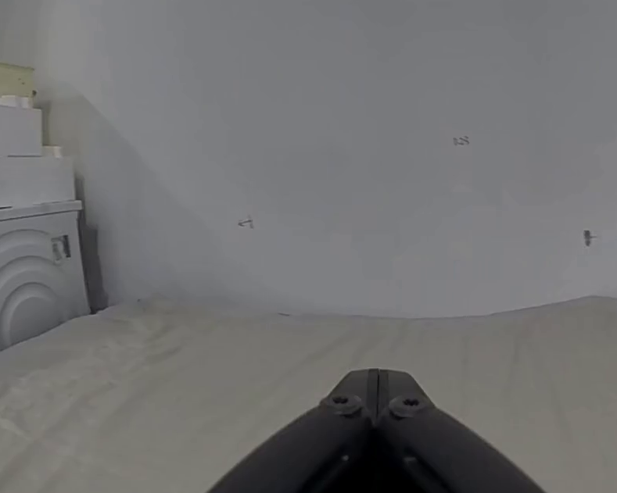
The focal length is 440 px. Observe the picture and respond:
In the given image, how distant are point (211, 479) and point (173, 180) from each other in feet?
3.434

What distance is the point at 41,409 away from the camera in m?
0.684

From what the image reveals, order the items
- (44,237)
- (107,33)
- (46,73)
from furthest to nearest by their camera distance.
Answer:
(46,73)
(107,33)
(44,237)

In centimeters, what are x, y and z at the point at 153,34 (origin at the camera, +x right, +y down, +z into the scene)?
(-54.8, -69.2, 133.9)

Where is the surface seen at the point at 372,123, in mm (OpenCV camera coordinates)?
(172, -334, 1166)

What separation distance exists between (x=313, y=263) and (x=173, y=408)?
2.157 ft

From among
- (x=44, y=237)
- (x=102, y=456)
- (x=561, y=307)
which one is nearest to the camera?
(x=102, y=456)

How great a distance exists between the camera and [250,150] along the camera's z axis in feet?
4.231

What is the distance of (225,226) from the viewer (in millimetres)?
1355

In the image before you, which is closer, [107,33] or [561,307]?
[561,307]

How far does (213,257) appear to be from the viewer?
4.542ft

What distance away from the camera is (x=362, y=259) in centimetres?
123.4

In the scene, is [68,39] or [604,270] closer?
[604,270]

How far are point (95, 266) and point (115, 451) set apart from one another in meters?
1.125

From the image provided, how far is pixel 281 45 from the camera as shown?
120.7cm

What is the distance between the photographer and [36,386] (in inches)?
30.27

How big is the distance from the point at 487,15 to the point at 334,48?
17.45 inches

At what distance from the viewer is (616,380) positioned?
60.5 centimetres

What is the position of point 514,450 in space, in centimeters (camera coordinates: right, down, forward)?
(25.8, 28.0, 51.0)

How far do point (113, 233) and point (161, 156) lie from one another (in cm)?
34.9

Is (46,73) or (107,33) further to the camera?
(46,73)

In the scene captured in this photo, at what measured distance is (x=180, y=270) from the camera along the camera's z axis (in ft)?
4.703

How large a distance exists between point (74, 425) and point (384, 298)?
0.851 meters
